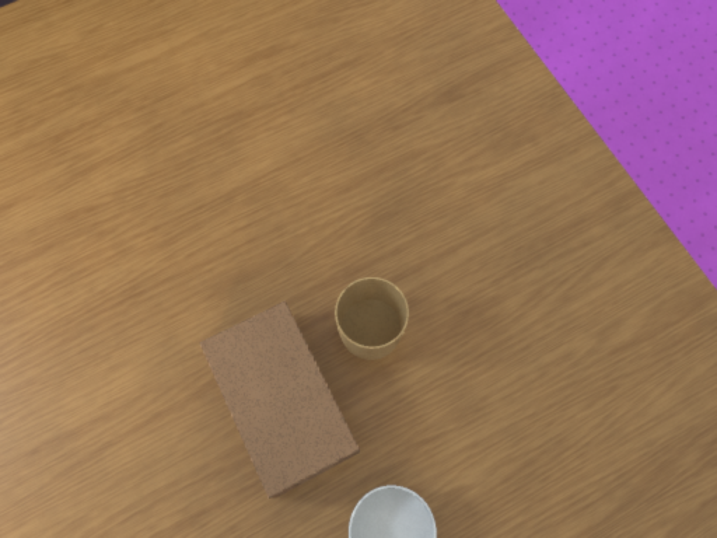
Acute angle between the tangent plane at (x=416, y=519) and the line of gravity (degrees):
90
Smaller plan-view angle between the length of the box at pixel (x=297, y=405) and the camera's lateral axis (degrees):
63
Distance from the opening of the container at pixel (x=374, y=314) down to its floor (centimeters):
4
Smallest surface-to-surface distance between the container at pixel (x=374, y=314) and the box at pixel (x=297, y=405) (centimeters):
2
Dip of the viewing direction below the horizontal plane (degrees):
71
